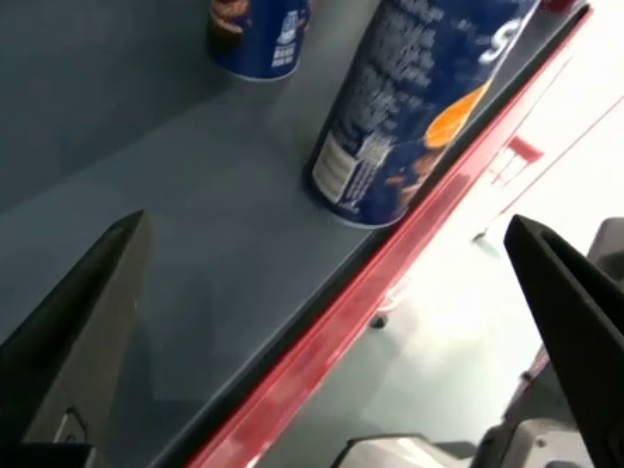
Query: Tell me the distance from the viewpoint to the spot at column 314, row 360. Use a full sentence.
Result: The estimated depth of the spot at column 314, row 360 from the camera is 230 mm.
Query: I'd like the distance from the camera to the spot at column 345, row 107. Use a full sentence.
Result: The distance from the camera to the spot at column 345, row 107 is 228 mm.
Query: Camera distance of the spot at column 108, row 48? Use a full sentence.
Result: The distance from the camera to the spot at column 108, row 48 is 295 mm.
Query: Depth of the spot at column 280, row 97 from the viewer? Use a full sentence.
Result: Along the camera's viewing axis, the spot at column 280, row 97 is 302 mm out.
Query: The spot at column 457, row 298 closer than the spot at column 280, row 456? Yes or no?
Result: No.
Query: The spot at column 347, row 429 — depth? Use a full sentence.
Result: In this image, the depth of the spot at column 347, row 429 is roughly 1111 mm.
